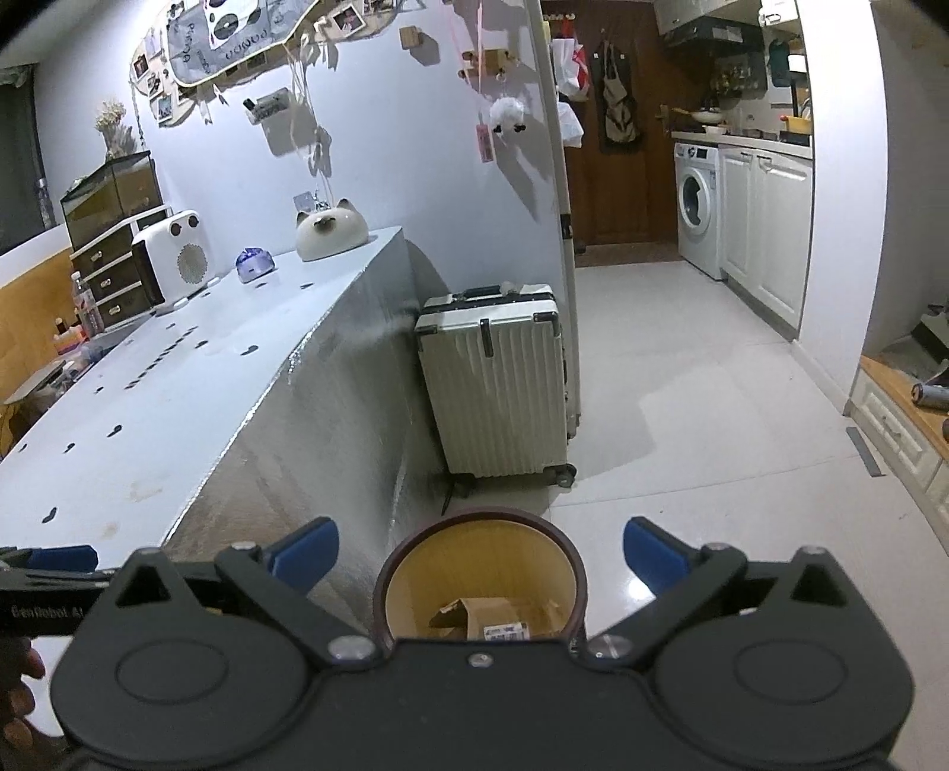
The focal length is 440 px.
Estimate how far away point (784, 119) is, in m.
1.205
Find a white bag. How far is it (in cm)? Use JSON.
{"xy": [575, 132], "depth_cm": 216.1}
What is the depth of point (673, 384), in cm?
158.0
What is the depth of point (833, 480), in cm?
104.3
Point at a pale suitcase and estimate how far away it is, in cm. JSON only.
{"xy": [489, 349], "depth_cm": 102.2}
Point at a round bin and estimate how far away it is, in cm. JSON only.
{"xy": [479, 553], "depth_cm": 59.7}
